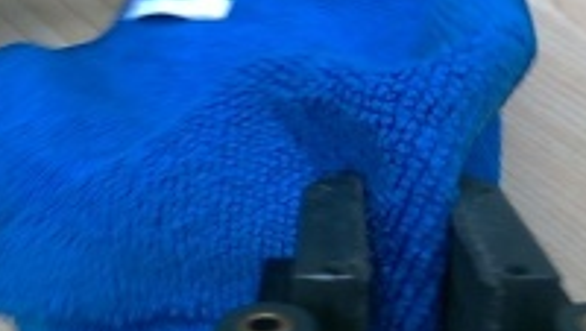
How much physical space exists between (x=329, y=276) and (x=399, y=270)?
0.02 metres

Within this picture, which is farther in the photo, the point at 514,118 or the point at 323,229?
the point at 514,118

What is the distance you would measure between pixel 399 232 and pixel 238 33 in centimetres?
13.4

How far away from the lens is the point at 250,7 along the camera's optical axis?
0.711 feet

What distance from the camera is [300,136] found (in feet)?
0.40

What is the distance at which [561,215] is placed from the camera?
0.16 metres

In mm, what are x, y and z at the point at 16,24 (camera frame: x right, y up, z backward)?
(-102, 52, -247)

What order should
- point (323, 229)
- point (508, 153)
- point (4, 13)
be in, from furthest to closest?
point (4, 13)
point (508, 153)
point (323, 229)

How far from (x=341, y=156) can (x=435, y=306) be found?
3.7cm

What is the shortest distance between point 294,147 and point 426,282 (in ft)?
0.14

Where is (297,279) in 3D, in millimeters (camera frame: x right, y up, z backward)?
(1, -13, -74)

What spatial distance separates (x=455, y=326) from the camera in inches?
3.22

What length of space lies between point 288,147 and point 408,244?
0.04 meters

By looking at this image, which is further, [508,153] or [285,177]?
[508,153]

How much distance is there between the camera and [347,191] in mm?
99

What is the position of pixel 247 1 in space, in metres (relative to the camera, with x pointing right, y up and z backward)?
(-0.015, 0.055, -0.218)

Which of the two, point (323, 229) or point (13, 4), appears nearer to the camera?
point (323, 229)

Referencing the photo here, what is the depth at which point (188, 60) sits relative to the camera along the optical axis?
204 millimetres

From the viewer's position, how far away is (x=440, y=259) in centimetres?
8.8

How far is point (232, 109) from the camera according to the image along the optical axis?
0.13 m

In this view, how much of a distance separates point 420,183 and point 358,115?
2.2 centimetres

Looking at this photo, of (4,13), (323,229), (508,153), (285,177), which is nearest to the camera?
(323,229)

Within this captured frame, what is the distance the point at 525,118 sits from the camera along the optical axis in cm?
18.5
